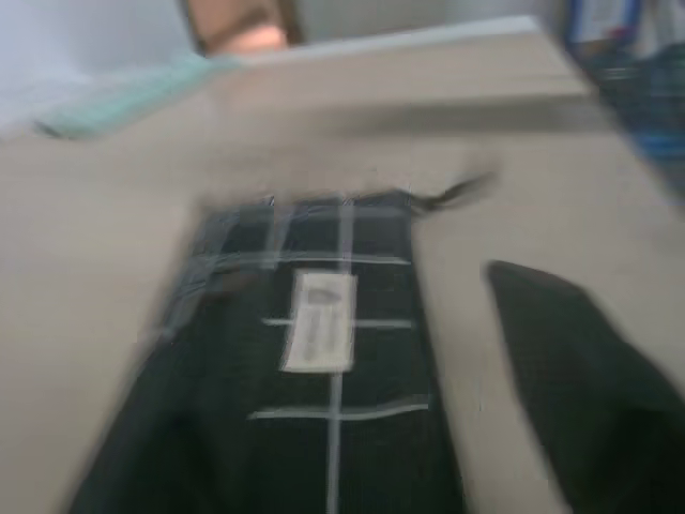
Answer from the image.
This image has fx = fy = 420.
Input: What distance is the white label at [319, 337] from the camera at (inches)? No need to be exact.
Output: Relative to the camera, the white label at [319, 337] sits at a depth of 7 inches.
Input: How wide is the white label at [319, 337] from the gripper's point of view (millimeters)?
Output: The physical width of the white label at [319, 337] comes out to 25 millimeters.
